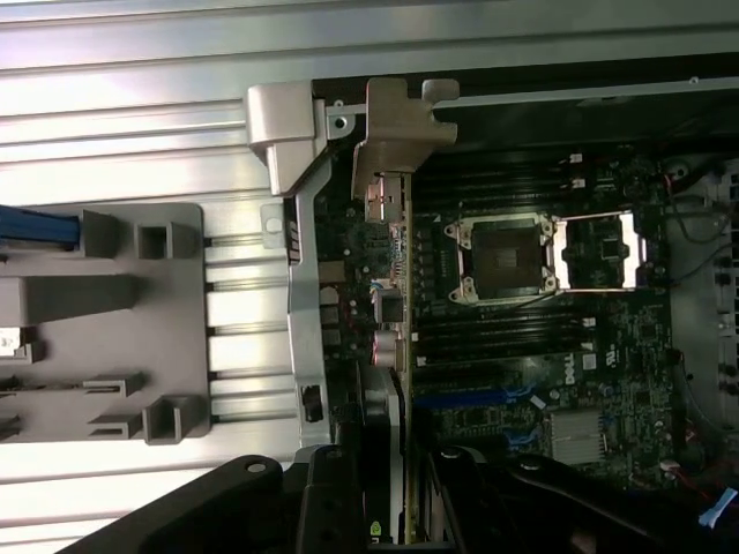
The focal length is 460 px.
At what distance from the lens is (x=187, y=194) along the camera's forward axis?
1.318ft

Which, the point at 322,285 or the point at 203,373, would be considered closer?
the point at 322,285

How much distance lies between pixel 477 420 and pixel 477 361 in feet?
0.17

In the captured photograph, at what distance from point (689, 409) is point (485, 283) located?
0.22 metres

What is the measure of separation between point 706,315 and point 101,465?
0.57 meters

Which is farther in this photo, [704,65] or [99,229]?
[99,229]

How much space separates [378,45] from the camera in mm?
396

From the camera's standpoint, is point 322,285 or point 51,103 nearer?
point 322,285

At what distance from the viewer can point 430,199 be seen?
384 millimetres

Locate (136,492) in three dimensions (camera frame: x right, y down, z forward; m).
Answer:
(-0.211, 0.191, 0.410)

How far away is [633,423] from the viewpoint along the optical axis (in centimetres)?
39.7

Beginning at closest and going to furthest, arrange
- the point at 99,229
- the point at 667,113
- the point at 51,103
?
the point at 667,113 < the point at 99,229 < the point at 51,103

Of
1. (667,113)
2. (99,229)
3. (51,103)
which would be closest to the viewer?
(667,113)

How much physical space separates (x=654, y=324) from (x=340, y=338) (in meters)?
0.27

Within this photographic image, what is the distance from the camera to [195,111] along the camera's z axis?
0.40m

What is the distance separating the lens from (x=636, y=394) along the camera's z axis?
15.57 inches

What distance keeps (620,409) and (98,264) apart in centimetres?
47.5

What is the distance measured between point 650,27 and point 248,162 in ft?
1.22

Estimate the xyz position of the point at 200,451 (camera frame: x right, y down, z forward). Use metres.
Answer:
(-0.152, 0.153, 0.409)

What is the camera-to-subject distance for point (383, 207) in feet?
0.47

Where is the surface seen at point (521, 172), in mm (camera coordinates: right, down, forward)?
(130, -93, 384)

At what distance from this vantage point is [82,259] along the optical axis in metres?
0.39

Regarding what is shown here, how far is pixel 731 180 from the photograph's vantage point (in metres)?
0.40
